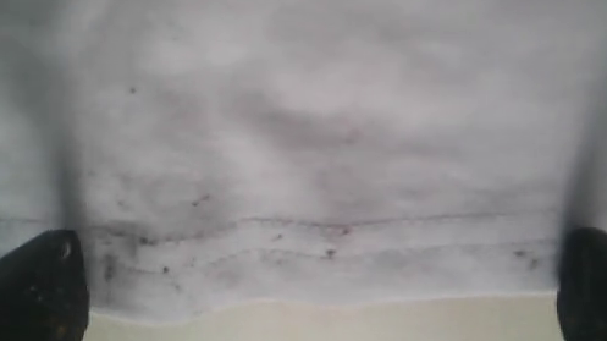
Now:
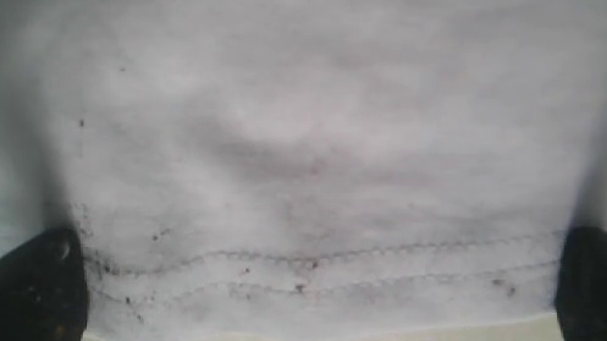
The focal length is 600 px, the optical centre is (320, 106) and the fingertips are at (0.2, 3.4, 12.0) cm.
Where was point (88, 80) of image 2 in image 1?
[141, 48]
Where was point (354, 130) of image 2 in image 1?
[387, 104]
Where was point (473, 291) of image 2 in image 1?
[497, 261]
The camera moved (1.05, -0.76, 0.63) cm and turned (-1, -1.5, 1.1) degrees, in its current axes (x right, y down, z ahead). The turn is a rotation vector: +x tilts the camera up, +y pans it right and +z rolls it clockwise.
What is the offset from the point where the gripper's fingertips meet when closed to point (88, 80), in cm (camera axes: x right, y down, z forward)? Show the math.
Same point in image 1: (141, 48)
Lens distortion: small
Without the rotation = (141, 48) rotated by (1, 1.5, -1.1) degrees = (157, 41)
Shift in x = 157 - 88 = 69 px
Pixels from centre = 157 - 320 = -163 px
Depth = (focal length * move right - pixels from centre * move ahead) / shift = (600 * 1.05 - (-163) * 0.63) / 69 = (630 - (-102.69)) / 69 = 732.69 / 69 = 10.6 cm
Right of the camera = (x - centre x) * depth / focal length = (88 - 320) * 10.6 / 600 = -4.1 cm
Down from the camera = (y - centre y) * depth / focal length = (80 - 106) * 10.6 / 600 = -0.5 cm
From the fingertips = (right, down, depth) - fingertips = (-4.1, -0.5, 10.6) - (0.2, 3.4, 12.0) = (-4.3, -3.9, -1.4) cm
Is that point where the fingertips would close? no
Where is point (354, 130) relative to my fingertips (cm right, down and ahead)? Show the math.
Same point in image 1: (387, 104)
Lens distortion: small
Without the rotation = (387, 104) rotated by (1, 1.5, -1.1) degrees = (403, 92)
Shift in x = 403 - 354 = 49 px
Pixels from centre = 403 - 320 = 83 px
Depth = (focal length * move right - pixels from centre * move ahead) / shift = (600 * 1.05 - 83 * 0.63) / 49 = (630 - 52.29) / 49 = 577.71 / 49 = 11.8 cm
Right of the camera = (x - centre x) * depth / focal length = (354 - 320) * 11.8 / 600 = 0.7 cm
Down from the camera = (y - centre y) * depth / focal length = (130 - 106) * 11.8 / 600 = 0.5 cm
From the fingertips = (right, down, depth) - fingertips = (0.7, 0.5, 11.8) - (0.2, 3.4, 12.0) = (0.5, -2.9, -0.2) cm
Is that point where the fingertips would close? no
